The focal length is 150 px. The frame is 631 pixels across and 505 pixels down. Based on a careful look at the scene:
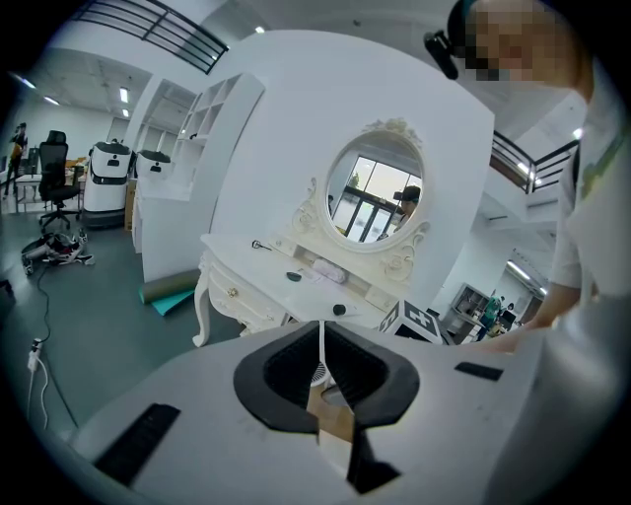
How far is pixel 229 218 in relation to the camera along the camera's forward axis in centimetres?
107.3

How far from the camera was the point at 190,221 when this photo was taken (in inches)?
38.92

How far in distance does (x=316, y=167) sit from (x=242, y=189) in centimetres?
61.1

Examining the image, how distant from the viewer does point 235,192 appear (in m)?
1.025

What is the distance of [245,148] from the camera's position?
3.155 feet

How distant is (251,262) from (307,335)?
1.591 feet

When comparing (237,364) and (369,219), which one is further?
(369,219)

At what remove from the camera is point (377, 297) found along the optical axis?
56.2cm

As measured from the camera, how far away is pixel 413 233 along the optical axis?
0.592 meters

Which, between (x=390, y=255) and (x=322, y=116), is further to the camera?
(x=322, y=116)

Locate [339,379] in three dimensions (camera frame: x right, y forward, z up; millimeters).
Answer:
(15, 86, -91)

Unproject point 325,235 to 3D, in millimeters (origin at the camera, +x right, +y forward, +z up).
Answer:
(38, 744, 81)

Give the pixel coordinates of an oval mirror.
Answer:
(375, 202)

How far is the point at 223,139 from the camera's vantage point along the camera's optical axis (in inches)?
34.97

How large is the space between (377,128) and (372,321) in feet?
2.831

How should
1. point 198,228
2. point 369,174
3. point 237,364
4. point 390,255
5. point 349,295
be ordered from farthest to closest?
point 198,228, point 369,174, point 390,255, point 349,295, point 237,364

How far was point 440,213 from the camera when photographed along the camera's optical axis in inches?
21.98

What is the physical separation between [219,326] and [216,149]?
1.343m
